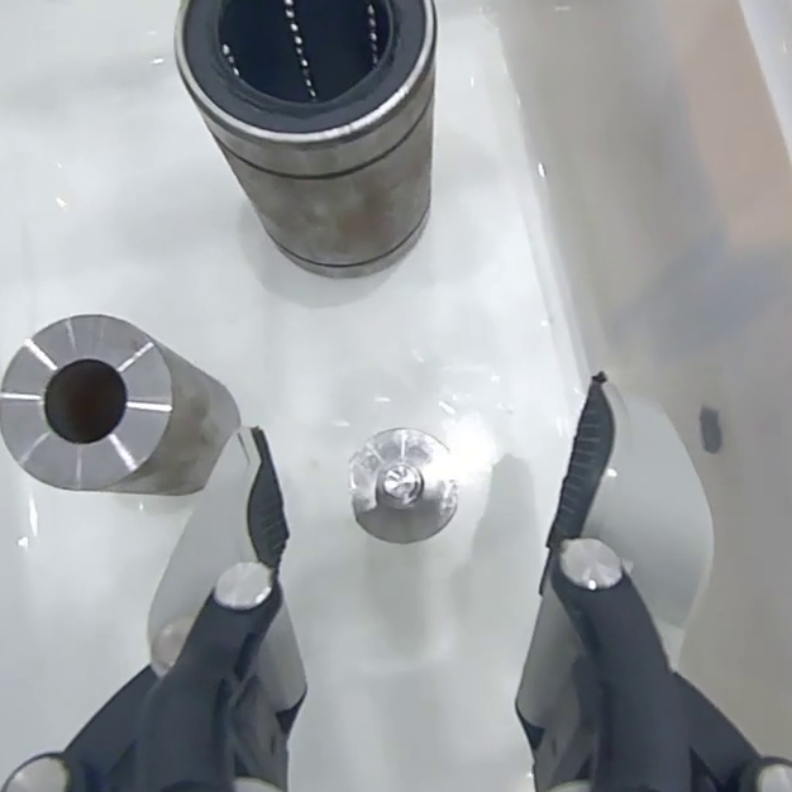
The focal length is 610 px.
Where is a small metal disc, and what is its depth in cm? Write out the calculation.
Location: (401, 481)
Opposite edges: (404, 429), (404, 543)
Size in pixels = 543 - 429 = 114 px
Actual size ≈ 3.3 cm
Depth = focal length · actual size / size in pixels = 610 · 3.3 / 114 = 17.7 cm
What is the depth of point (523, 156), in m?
0.187
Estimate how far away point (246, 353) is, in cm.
17.9
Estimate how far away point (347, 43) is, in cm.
13.5
